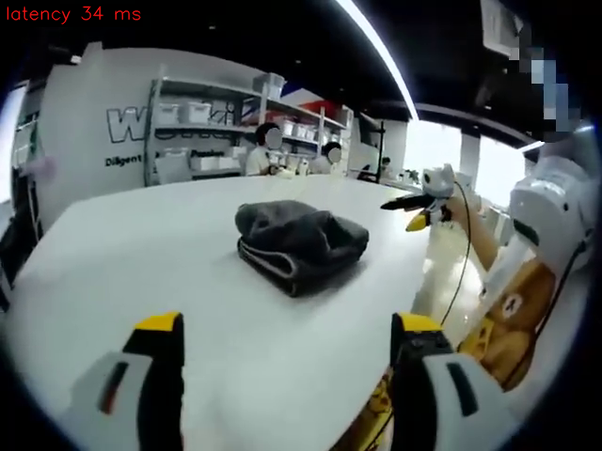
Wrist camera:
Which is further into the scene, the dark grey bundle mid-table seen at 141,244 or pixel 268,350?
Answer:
the dark grey bundle mid-table seen at 141,244
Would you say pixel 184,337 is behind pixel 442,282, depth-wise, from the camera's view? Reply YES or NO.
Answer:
NO
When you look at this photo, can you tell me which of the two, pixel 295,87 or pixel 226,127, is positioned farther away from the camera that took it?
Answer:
pixel 295,87
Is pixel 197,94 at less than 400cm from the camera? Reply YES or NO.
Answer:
YES
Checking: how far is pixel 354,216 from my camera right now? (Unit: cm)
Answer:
61.6cm
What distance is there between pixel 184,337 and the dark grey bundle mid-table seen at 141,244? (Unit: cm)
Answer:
26.1cm
